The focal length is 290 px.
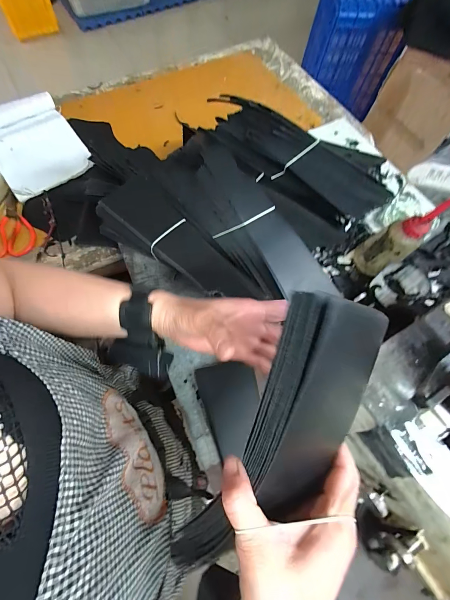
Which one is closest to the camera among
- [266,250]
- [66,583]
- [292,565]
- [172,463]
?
[66,583]

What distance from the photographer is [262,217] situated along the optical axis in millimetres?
437

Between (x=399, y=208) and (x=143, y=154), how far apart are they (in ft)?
1.618

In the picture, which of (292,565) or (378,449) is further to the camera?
(378,449)

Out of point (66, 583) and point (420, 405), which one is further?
point (420, 405)

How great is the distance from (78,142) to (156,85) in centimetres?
29.5

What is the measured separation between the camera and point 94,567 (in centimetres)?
15.8

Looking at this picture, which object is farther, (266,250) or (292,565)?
(266,250)

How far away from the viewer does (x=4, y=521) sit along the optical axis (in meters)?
0.132

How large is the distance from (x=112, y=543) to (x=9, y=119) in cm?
89.8

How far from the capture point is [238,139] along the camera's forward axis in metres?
0.514

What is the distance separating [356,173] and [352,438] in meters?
0.419

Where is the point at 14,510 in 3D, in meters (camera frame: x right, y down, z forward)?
(-0.109, 0.108, 0.137)

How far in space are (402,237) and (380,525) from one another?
0.395 metres

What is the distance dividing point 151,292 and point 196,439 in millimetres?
242

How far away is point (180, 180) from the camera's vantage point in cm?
45.5

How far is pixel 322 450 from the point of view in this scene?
22.5cm

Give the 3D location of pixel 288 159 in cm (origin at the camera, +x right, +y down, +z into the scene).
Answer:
(10.2, -24.0, 51.1)

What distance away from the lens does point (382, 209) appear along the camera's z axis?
0.593 meters

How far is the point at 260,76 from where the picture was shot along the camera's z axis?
2.789ft

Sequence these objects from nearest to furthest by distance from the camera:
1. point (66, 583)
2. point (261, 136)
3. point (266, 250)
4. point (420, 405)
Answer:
point (66, 583), point (420, 405), point (266, 250), point (261, 136)

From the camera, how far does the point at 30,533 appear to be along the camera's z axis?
0.137 m

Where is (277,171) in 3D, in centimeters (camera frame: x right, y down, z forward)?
(8.6, -22.6, 52.5)
